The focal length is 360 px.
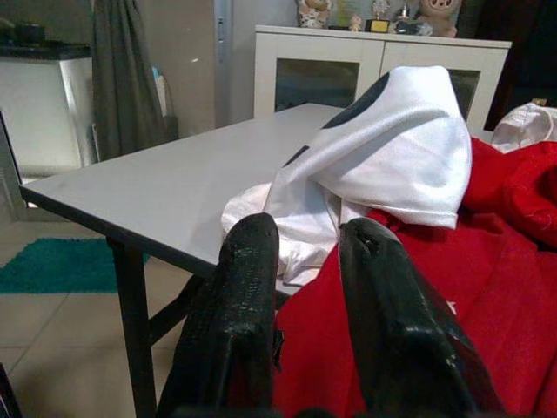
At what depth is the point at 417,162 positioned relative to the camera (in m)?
0.212

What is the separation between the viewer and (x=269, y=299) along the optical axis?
0.067 metres

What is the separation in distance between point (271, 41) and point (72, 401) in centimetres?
110.2

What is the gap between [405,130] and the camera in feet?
0.699

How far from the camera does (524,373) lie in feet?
0.518

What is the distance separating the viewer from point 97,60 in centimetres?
123.5

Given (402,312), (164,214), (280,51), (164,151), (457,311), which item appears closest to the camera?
(402,312)

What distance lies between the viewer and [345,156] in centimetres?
22.3

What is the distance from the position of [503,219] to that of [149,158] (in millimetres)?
396

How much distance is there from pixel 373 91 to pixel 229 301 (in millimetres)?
214

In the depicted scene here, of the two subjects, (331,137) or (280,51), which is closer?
(331,137)

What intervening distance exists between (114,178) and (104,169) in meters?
0.036

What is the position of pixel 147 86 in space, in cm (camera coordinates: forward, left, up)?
(127.6, 48.9, 44.7)

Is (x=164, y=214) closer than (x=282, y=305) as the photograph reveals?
No

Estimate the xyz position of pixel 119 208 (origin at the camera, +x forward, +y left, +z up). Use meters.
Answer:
(0.320, 0.148, 0.000)

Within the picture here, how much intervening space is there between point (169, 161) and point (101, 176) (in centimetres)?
8.6

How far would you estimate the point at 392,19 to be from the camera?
1.312 meters

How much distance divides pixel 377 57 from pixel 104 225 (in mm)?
985

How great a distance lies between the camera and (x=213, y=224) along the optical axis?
301 mm

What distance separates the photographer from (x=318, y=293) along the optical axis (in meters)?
0.203

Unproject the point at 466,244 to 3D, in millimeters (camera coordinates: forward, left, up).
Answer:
(223, -118, -22)

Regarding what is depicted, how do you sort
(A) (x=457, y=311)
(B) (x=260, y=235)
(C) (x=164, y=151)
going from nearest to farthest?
(B) (x=260, y=235)
(A) (x=457, y=311)
(C) (x=164, y=151)

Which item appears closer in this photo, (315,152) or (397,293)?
(397,293)
